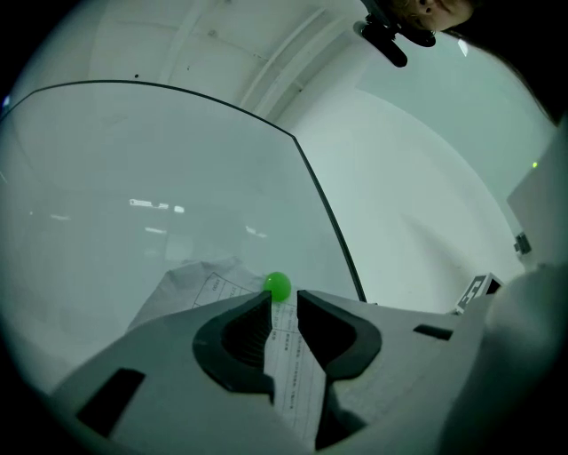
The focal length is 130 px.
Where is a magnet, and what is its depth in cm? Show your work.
Position in the image: (279, 284)
Opposite edges: (276, 272), (276, 302)
Size in pixels = 302 - 272 = 30 px
Actual size ≈ 3.0 cm
Distance from the camera = focal length × actual size / size in pixels = 130 × 3.0 / 30 = 13.0 cm
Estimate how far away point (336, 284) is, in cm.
18.9
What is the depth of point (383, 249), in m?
0.568
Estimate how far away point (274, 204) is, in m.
0.200
